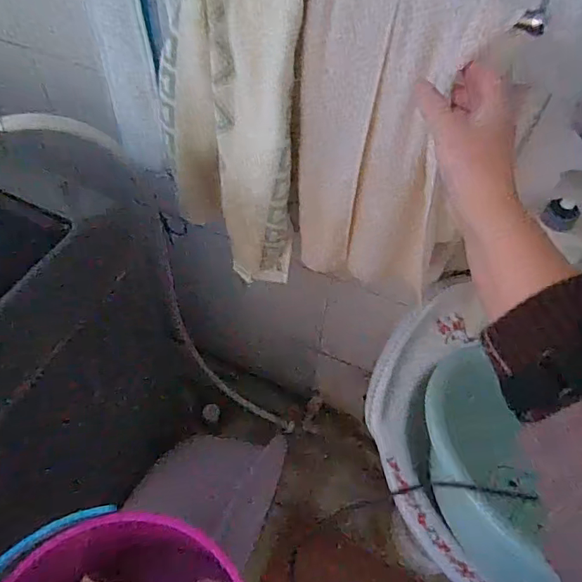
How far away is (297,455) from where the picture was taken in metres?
1.297

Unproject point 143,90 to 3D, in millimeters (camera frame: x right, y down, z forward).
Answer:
(-183, -249, 597)

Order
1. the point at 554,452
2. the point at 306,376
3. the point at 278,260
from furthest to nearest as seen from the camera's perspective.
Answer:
1. the point at 306,376
2. the point at 278,260
3. the point at 554,452

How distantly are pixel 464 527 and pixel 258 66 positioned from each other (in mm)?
544

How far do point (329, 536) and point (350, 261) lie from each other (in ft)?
2.759

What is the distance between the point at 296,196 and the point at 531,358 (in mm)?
367

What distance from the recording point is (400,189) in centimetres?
53.5

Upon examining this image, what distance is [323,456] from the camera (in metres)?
1.288

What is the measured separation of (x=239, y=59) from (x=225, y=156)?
14.0 centimetres

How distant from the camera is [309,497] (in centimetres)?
125.6

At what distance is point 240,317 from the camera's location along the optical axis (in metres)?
1.294

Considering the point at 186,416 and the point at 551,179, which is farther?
the point at 186,416

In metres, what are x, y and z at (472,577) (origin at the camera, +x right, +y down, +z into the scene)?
(0.197, 0.311, 0.531)

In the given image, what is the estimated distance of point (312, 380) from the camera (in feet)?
4.358

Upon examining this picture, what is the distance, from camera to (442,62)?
0.417 m

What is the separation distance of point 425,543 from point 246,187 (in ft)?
1.508

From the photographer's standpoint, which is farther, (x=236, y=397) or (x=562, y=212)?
(x=236, y=397)

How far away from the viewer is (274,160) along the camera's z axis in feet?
1.756

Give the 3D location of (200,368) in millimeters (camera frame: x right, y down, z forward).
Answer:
(-227, 194, 1217)

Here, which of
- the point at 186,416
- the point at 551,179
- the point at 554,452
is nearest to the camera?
the point at 554,452

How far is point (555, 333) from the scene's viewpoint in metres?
0.285

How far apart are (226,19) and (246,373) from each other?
0.985 metres

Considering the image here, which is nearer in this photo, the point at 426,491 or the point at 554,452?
the point at 554,452
